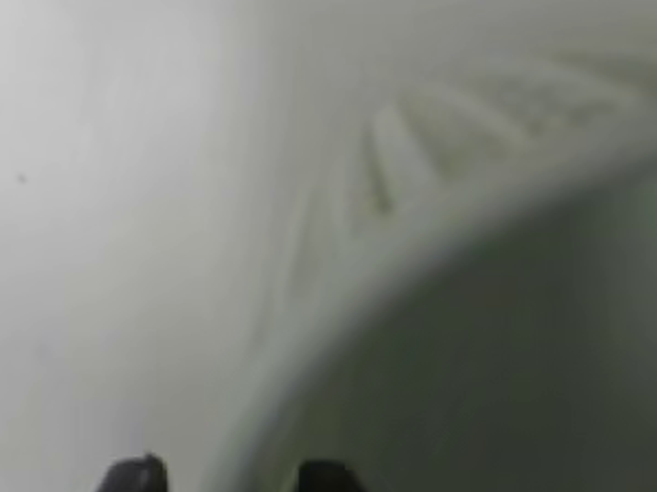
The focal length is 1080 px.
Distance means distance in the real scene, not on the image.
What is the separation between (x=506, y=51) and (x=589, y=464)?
0.205 ft

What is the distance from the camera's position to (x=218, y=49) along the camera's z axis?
129 mm

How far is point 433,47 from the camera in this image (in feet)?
0.43

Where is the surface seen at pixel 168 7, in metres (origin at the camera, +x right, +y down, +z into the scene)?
(-0.019, -0.028, 0.126)

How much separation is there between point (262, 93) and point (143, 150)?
0.64 inches

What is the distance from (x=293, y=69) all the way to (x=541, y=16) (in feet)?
0.10

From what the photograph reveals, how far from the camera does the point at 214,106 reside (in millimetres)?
131

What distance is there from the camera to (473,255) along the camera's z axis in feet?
0.48

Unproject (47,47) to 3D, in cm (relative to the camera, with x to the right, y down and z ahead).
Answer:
(-3.3, -2.4, 12.7)

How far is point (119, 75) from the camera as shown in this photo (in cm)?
12.9

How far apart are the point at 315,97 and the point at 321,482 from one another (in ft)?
0.16

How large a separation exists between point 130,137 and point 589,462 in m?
0.08

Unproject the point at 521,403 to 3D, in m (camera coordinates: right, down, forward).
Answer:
(0.027, 0.022, 0.155)

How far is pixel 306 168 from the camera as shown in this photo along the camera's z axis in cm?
13.7

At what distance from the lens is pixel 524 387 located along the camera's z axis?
15.4cm

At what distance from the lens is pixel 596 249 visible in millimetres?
148

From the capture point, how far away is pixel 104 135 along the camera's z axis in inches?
5.17
